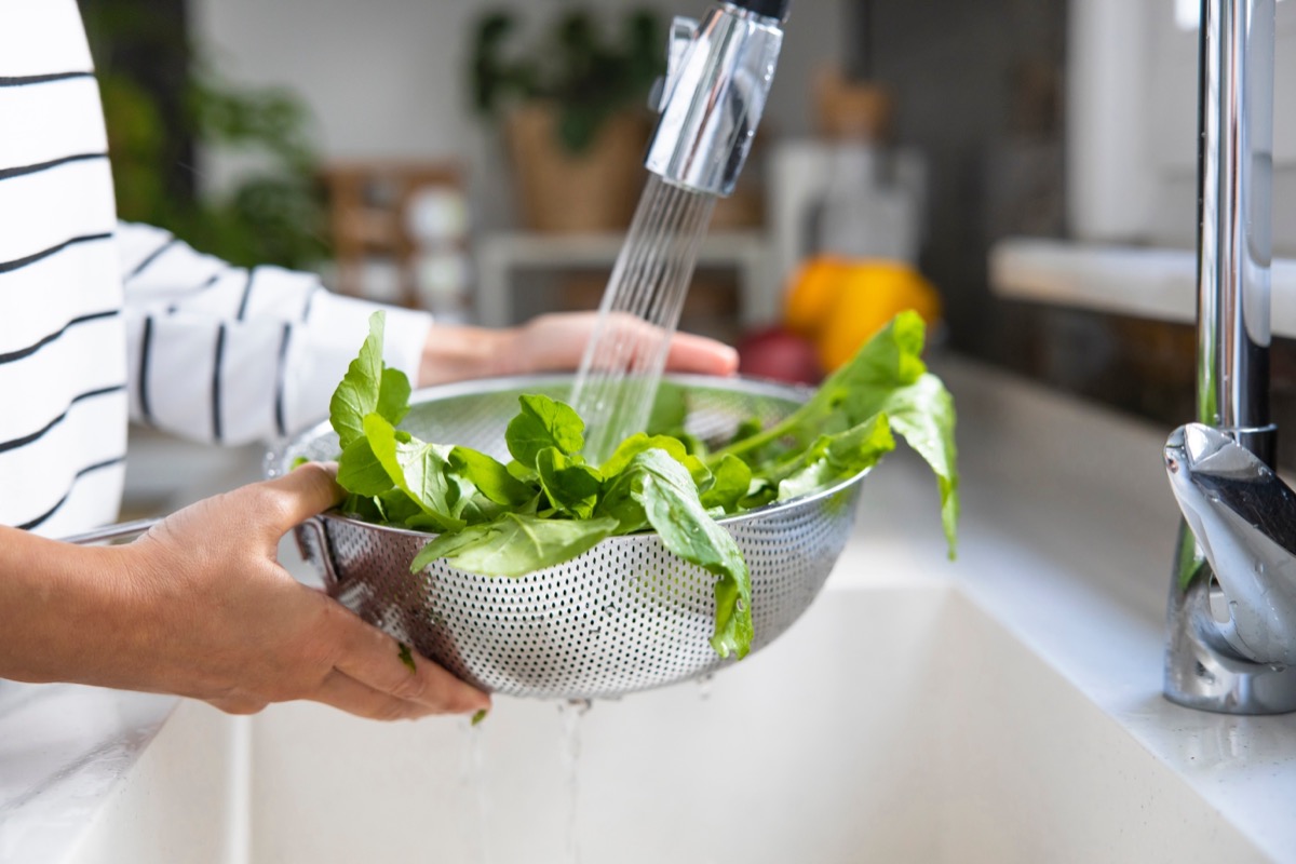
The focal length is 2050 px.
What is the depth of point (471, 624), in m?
0.706
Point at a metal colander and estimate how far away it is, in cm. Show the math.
Position in the image: (588, 593)
Edge pixels: (318, 567), (836, 557)
Size in pixels = sqrt((836 - 318)^2 + (567 - 557)^2) = 518 px
Physical size ≈ 18.1 cm
Depth = focal length * physical size / size in pixels = 2050 * 18.1 / 518 = 71.6 cm
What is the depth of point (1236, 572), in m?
0.706
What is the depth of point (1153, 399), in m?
1.064
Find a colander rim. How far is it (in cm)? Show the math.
Position in the image: (558, 378)
Edge pixels: (273, 446), (864, 472)
Size in pixels = sqrt((864 - 273)^2 + (472 - 446)^2) = 592 px
Physical size ≈ 25.8 cm
Depth = focal length * physical size / size in pixels = 2050 * 25.8 / 592 = 89.3 cm
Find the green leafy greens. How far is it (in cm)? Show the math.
Position in the image: (635, 473)
Edge pixels: (339, 483), (952, 447)
Size in pixels = sqrt((952 - 339)^2 + (483 - 447)^2) = 614 px
Physical size ≈ 21.0 cm
Depth = focal length * physical size / size in pixels = 2050 * 21.0 / 614 = 70.1 cm
